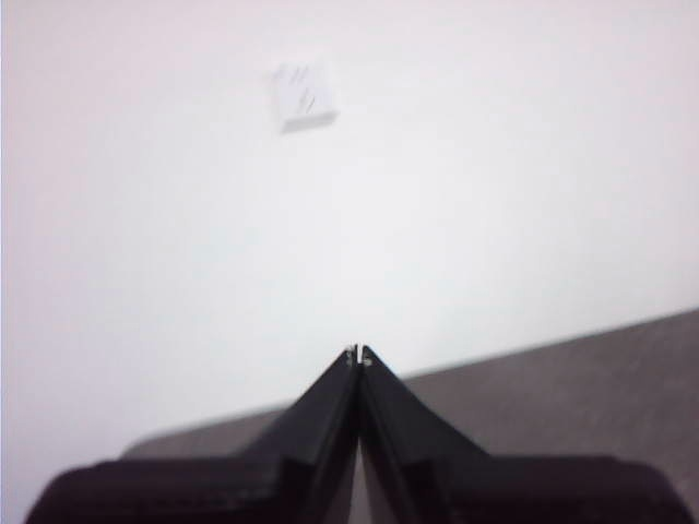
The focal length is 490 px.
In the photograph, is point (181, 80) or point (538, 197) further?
point (538, 197)

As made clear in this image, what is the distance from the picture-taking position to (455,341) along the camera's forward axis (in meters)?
0.89

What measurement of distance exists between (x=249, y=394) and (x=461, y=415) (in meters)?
0.36

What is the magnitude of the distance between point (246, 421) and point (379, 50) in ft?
2.12

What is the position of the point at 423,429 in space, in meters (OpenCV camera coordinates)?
(0.012, 0.029, 0.087)

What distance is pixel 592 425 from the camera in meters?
0.69

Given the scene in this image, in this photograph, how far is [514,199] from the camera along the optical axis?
2.788 ft

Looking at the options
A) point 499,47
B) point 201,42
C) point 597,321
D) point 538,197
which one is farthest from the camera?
point 597,321

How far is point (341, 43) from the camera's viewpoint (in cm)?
77.1

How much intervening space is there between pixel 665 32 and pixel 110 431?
3.765ft

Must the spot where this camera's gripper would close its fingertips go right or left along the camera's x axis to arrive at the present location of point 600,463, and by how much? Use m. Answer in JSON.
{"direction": "right", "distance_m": 0.028}

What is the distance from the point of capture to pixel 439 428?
8.8cm

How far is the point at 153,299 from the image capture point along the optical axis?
801mm

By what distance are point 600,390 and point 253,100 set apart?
0.69 m

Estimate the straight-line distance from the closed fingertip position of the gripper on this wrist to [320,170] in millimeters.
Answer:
693

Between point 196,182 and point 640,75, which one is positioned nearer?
point 196,182

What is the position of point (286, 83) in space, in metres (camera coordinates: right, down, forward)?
(-0.110, -0.279, 0.773)

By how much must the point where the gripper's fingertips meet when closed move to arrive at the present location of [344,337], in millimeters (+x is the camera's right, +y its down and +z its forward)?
(-22, 104, 724)

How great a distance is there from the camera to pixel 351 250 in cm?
83.1

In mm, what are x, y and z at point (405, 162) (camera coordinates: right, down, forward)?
(79, -166, 815)

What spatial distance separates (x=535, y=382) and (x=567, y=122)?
0.44m

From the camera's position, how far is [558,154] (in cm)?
84.6

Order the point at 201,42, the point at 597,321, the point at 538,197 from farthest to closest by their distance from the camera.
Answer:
the point at 597,321, the point at 538,197, the point at 201,42

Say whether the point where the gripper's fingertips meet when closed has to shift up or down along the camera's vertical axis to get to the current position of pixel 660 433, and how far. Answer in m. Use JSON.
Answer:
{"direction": "down", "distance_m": 0.197}

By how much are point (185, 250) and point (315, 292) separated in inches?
8.62

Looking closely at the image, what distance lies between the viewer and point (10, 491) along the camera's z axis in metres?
0.83

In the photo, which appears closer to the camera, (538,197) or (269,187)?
(269,187)
